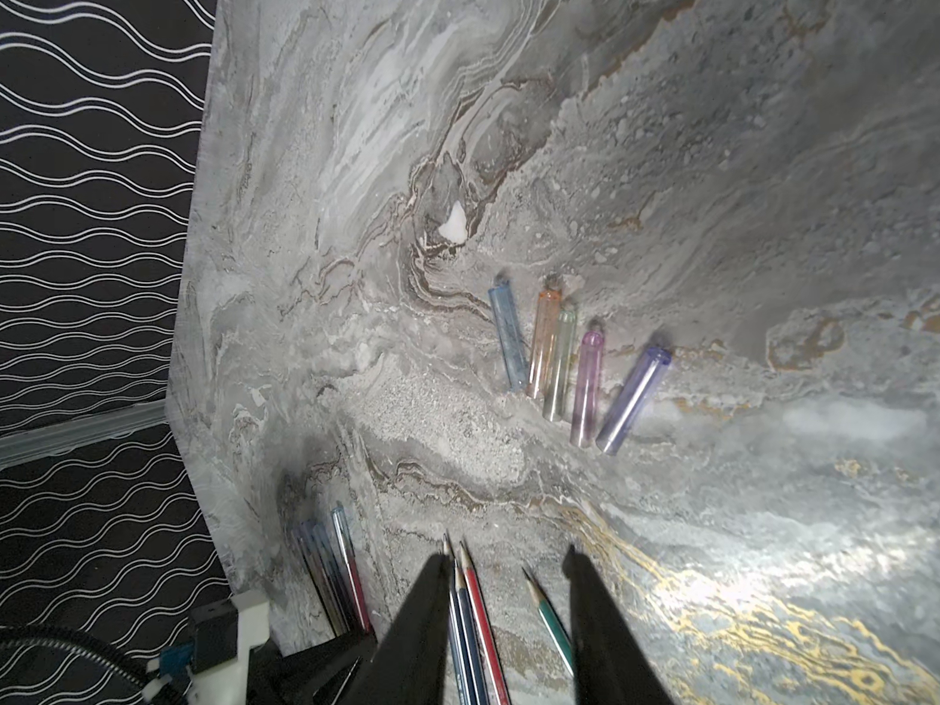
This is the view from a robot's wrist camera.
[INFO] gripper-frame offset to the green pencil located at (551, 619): right: 19 millimetres, down: 131 millimetres, forward: 72 millimetres
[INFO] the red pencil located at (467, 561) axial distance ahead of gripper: 110 millimetres
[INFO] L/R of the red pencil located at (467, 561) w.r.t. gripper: left
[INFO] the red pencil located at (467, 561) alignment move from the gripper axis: left: 32 millimetres, down: 138 millimetres
